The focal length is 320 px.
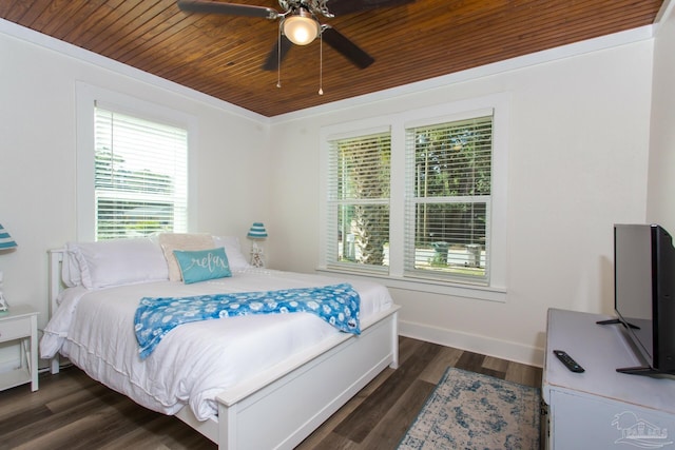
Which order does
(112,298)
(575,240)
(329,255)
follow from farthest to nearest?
(329,255)
(575,240)
(112,298)

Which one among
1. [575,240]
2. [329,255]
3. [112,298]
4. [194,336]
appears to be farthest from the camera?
[329,255]

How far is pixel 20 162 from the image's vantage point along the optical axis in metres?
2.44

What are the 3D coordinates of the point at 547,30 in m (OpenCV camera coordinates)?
(1.55, -1.44, 2.39)

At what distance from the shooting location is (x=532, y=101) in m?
2.77

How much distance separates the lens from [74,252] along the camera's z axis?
2539 millimetres

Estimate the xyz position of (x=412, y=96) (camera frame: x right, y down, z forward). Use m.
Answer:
(0.79, -1.34, 3.38)

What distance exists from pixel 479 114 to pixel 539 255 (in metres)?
1.37

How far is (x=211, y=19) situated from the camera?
230 centimetres

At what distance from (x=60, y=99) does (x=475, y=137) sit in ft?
11.8

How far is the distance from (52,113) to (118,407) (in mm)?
2307

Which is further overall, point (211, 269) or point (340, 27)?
point (211, 269)

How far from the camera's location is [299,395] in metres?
1.73

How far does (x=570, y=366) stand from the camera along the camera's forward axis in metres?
1.31

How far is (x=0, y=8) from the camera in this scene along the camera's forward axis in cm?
221

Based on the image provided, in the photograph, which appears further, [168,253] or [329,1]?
[168,253]

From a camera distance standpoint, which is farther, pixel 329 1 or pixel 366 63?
pixel 366 63

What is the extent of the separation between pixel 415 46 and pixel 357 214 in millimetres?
1883

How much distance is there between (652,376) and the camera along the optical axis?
1.22 meters

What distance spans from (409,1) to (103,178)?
2863 millimetres

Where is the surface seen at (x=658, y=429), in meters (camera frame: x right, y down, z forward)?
(1.00, 0.63, 1.00)

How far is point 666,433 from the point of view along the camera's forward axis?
99 centimetres

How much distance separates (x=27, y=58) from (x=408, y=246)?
11.8ft
